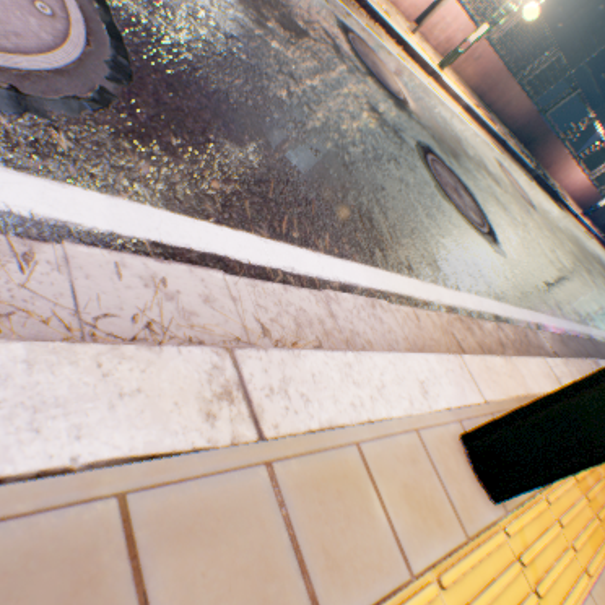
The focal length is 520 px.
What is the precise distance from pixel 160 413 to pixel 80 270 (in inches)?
19.7

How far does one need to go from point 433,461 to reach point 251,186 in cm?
129

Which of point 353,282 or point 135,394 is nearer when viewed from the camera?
point 135,394

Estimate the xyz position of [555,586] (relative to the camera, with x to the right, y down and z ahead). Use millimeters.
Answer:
(819, 915, 1760)

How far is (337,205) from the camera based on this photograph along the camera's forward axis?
2.80 meters

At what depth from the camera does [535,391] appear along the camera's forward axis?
2828mm

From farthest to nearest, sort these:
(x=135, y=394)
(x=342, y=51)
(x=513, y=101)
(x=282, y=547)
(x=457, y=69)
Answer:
(x=513, y=101)
(x=457, y=69)
(x=342, y=51)
(x=282, y=547)
(x=135, y=394)

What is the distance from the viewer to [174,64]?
7.52 feet

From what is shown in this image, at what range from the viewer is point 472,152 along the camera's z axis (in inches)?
339

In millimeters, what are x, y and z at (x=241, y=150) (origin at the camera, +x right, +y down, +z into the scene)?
(-277, -693, 2313)

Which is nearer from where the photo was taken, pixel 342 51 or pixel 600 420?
pixel 600 420

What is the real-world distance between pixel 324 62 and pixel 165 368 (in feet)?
13.4

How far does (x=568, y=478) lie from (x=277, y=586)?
1.92 metres

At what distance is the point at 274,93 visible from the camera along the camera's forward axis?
9.99ft

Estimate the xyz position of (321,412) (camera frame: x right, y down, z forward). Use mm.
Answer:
(46, 274, 1338)

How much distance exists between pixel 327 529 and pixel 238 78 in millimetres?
2381

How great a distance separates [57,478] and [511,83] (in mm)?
16314

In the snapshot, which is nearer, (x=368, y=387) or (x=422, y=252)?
(x=368, y=387)

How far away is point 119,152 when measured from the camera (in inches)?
65.2

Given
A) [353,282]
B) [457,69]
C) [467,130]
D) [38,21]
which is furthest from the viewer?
[457,69]

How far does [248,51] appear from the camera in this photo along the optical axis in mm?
3123

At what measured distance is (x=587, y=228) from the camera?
2180 centimetres

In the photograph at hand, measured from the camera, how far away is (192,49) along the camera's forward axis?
2524 mm
